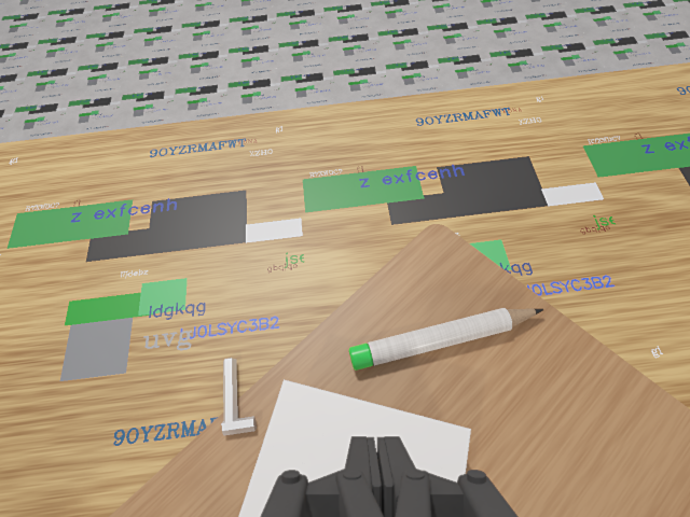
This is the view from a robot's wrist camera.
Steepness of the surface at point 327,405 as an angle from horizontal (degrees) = 0
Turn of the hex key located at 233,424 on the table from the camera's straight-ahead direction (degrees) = 3
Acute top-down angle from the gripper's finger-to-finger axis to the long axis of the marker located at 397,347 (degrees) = 14
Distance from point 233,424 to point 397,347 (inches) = 3.7
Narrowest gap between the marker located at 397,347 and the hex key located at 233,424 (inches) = 2.3
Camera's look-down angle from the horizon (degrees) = 61
